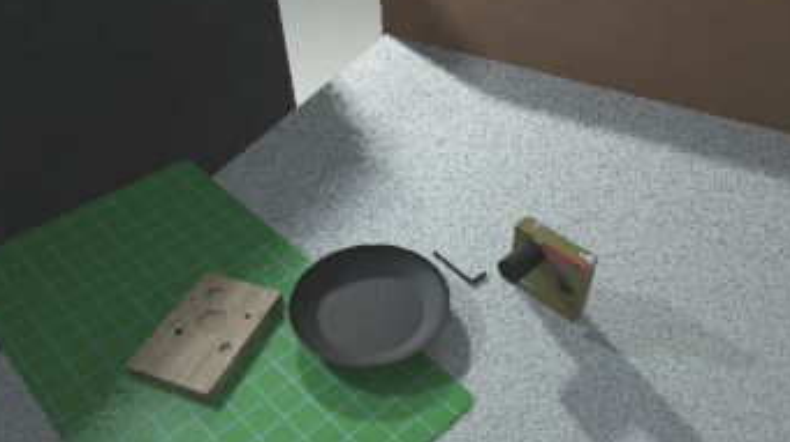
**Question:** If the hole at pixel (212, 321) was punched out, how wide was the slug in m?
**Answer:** 0.038

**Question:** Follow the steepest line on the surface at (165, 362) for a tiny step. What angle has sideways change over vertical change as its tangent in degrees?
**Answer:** 90

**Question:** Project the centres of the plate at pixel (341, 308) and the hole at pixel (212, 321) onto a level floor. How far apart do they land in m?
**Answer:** 0.194

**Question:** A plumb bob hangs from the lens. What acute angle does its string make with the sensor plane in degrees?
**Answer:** 42

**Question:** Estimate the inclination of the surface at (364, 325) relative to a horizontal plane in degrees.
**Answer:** 0

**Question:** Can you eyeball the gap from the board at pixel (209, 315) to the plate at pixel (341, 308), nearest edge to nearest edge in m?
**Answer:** 0.021

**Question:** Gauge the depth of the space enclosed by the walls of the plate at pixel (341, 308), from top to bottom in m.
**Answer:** 0.024

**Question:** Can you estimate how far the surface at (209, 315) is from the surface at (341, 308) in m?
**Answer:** 0.162

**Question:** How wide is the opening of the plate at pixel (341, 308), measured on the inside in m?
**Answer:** 0.200

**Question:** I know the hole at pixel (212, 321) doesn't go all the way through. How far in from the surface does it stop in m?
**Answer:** 0.003

